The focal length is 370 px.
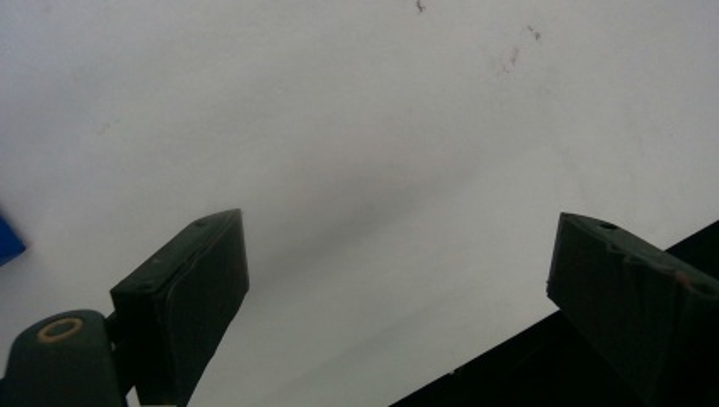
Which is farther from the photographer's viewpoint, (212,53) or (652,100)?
(652,100)

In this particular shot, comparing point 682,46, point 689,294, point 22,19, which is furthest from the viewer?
point 682,46

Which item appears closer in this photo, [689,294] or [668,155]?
[689,294]

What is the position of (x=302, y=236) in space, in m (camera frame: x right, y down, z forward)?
(-0.024, 0.014, 0.158)

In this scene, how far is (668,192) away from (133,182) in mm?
241

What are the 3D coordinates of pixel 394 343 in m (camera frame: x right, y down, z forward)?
(0.016, 0.065, 0.170)

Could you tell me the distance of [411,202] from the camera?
0.161 metres

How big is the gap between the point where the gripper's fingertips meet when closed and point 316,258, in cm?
5.7

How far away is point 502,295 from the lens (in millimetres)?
173

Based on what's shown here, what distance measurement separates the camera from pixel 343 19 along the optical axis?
0.483 ft

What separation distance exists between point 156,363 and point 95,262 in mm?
112

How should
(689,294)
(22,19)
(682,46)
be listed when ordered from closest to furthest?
1. (689,294)
2. (22,19)
3. (682,46)

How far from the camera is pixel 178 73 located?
5.62 inches

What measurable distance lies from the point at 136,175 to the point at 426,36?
0.428 feet

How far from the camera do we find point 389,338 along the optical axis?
0.169m

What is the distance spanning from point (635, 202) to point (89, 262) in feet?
0.800

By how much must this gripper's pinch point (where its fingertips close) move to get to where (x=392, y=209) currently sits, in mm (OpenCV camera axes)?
(5, -5, 47)

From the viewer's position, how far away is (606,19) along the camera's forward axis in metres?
0.160

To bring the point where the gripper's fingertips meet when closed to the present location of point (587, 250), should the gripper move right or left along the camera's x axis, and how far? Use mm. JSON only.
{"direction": "right", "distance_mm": 41}

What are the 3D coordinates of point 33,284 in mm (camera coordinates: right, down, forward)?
(-132, 32, 147)

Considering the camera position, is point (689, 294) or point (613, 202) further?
point (613, 202)

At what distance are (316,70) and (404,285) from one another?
100mm

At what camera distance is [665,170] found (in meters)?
0.173

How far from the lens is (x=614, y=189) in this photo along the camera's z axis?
0.172m

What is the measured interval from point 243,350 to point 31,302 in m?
0.086

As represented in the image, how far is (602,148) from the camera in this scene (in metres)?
0.168

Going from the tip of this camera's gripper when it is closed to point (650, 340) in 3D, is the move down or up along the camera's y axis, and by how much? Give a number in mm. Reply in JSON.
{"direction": "down", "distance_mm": 17}
